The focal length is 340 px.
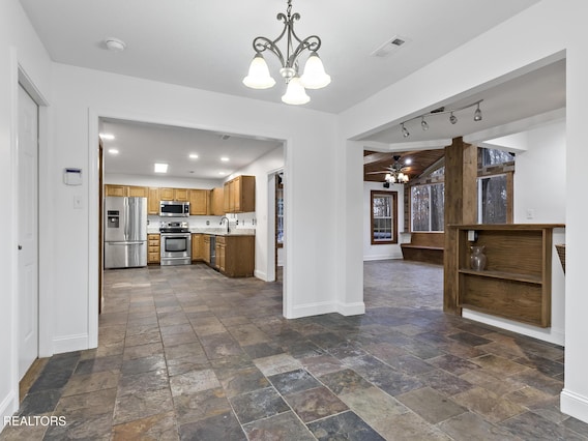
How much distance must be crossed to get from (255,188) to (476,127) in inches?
171

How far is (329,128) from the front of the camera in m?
4.25

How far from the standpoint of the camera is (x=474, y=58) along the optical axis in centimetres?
250

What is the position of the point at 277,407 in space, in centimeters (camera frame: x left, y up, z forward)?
(10, -113, 207)

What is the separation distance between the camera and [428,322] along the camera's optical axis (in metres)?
3.82

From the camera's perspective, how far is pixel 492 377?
243 centimetres

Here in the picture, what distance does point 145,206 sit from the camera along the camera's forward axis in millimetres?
8704

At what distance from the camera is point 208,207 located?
10.1 meters

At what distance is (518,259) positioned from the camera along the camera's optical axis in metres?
3.65

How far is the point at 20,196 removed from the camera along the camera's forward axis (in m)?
2.51

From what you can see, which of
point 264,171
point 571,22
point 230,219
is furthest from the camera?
point 230,219

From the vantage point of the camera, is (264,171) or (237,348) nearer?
(237,348)

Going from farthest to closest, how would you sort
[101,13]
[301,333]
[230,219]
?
[230,219] → [301,333] → [101,13]

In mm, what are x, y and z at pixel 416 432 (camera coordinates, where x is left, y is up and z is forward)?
(-657, -1132, 1801)

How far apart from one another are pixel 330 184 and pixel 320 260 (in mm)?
953

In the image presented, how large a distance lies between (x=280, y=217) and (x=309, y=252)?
580 cm

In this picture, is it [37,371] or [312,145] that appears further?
[312,145]

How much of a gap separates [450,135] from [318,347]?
3347mm

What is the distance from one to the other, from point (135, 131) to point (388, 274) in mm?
5572

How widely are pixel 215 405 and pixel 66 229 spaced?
6.71ft

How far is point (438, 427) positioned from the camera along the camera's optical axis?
6.03 feet

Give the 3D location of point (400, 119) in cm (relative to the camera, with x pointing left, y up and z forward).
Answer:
(-104, 99, 331)

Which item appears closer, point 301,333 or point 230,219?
point 301,333
